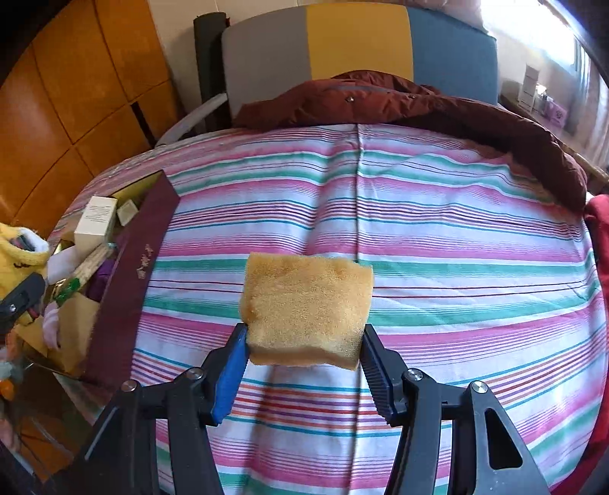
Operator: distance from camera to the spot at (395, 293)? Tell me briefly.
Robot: The scene depth at the spot at (395, 293) is 168 millimeters.
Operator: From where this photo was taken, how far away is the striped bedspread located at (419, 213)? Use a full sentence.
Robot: The striped bedspread located at (419, 213) appears at a camera distance of 210 millimeters.
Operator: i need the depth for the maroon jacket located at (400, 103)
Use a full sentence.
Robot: The photo places the maroon jacket located at (400, 103) at a depth of 295 millimeters.
